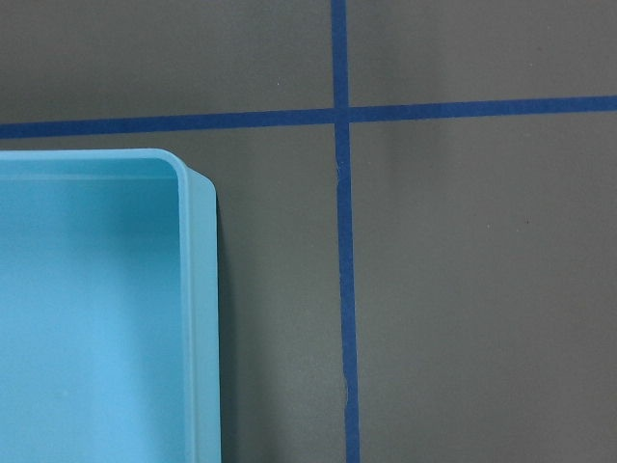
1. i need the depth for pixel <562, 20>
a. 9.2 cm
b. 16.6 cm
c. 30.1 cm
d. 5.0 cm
c. 30.1 cm
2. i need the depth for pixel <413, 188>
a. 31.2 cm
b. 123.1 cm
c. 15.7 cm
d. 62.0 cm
a. 31.2 cm
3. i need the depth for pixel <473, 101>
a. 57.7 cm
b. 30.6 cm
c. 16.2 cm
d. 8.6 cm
b. 30.6 cm
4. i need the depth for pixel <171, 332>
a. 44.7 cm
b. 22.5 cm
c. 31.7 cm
c. 31.7 cm
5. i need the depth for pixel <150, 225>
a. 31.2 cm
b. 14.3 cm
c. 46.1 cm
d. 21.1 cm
a. 31.2 cm
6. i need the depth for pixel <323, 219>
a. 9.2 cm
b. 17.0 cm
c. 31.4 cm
c. 31.4 cm
